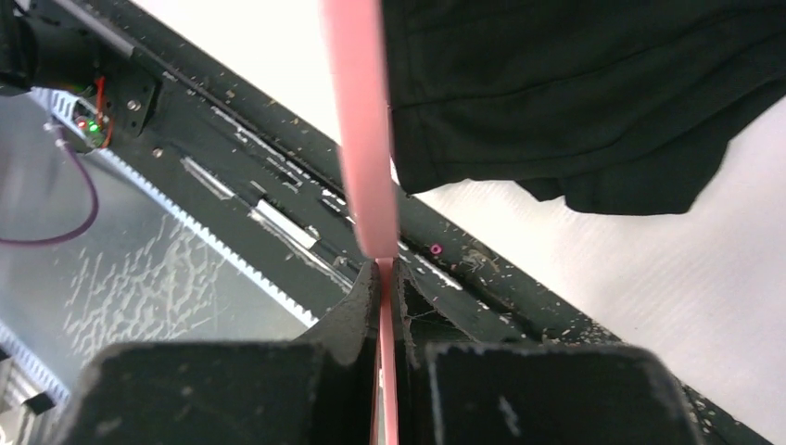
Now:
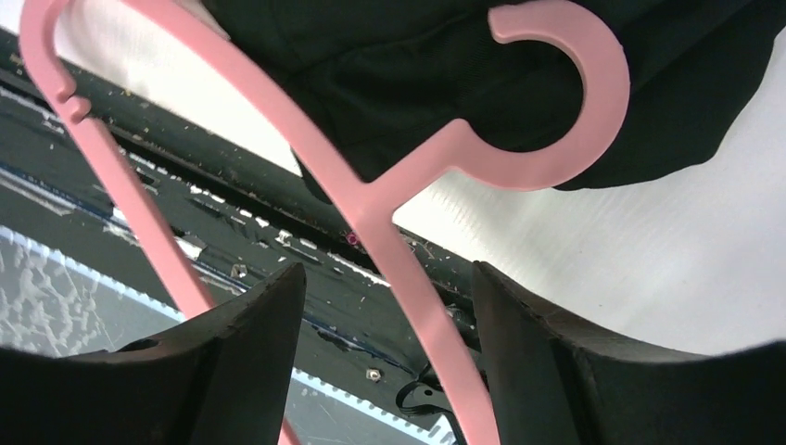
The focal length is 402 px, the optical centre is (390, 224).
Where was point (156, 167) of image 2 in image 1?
[302, 172]
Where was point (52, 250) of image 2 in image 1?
[202, 227]
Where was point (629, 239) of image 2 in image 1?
[661, 271]
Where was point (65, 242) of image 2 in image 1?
[214, 221]
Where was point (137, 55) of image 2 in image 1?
[316, 96]
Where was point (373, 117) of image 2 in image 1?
[477, 144]
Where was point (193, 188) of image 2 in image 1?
[325, 191]
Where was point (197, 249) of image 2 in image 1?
[313, 240]
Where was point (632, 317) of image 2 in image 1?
[663, 344]
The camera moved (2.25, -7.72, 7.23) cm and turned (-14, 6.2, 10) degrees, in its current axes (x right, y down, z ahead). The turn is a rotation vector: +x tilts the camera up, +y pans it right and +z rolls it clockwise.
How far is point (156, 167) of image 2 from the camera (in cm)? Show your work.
In image 1: (302, 172)
Lens distortion: small
Without the rotation = (302, 172) rotated by (14, -6.2, -10) degrees = (231, 86)
Parallax in y = 86 - 167 = -81 px
Pixels from centre = 86 - 224 = -138 px
Depth = (focal length * move down - pixels from centre * move ahead) / parallax = (402 * (-7.72) - (-138) * 7.23) / (-81) = (-3103.44 - (-997.74)) / (-81) = -2105.7 / (-81) = 26.0 cm
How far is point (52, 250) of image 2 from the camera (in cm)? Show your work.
In image 1: (202, 227)
Lens distortion: small
Without the rotation = (202, 227) rotated by (14, -6.2, -10) degrees = (137, 164)
Parallax in y = 164 - 250 = -86 px
Pixels from centre = 164 - 224 = -60 px
Depth = (focal length * move down - pixels from centre * move ahead) / parallax = (402 * (-7.72) - (-60) * 7.23) / (-86) = (-3103.44 - (-433.8)) / (-86) = -2669.64 / (-86) = 31.0 cm
